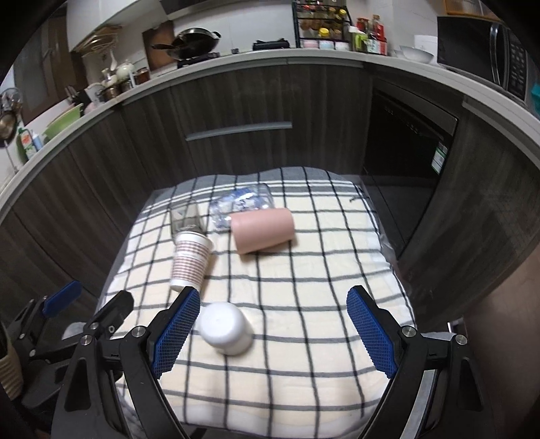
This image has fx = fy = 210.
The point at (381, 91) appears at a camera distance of 65.9 centimeters.
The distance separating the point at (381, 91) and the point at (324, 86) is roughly 28.4 centimeters.
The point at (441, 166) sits 41.2 centimeters from the camera.
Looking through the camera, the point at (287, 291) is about 33.0 centimeters away.
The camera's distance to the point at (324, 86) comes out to 80.3 centimeters.
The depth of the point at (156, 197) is 134.5 centimeters.
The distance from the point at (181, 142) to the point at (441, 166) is 123.5 centimeters.
